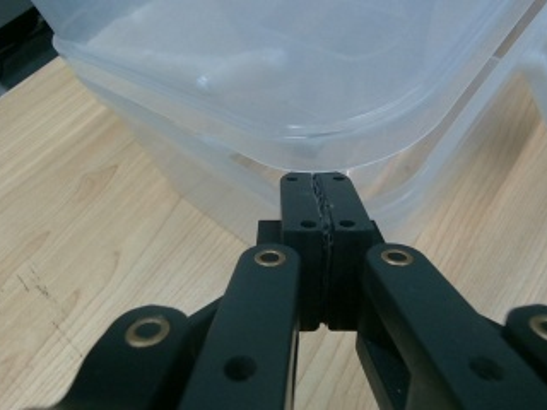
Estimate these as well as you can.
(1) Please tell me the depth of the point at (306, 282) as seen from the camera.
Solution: About 89 mm
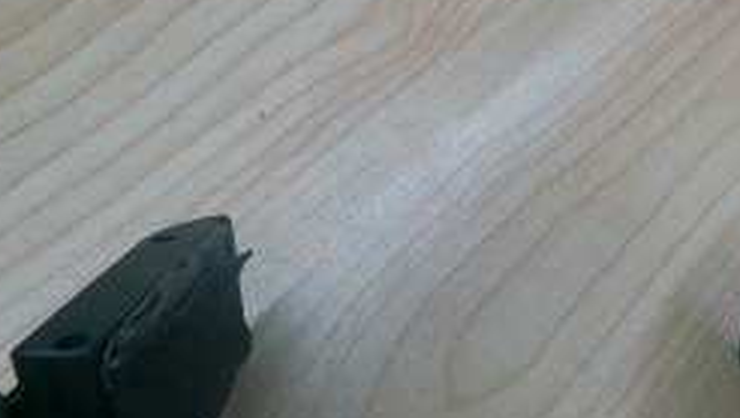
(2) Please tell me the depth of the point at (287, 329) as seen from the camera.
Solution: About 104 mm
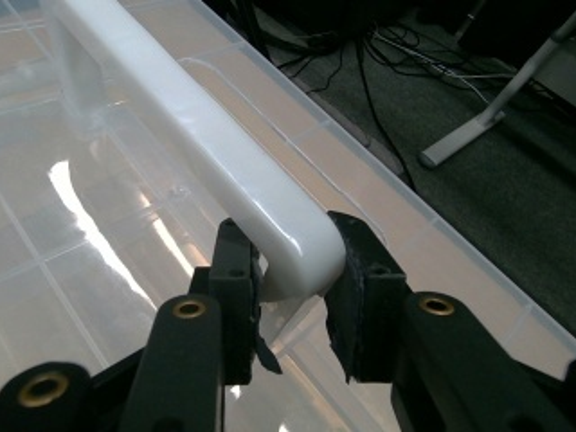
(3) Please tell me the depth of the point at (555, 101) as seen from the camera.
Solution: About 1735 mm
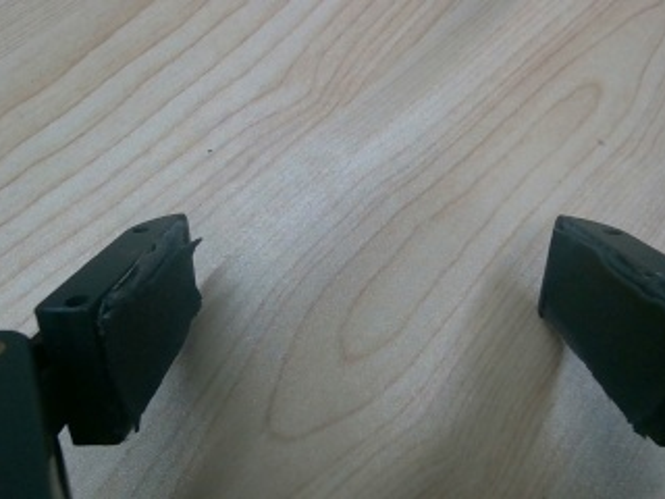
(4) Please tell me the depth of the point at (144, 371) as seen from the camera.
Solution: About 72 mm
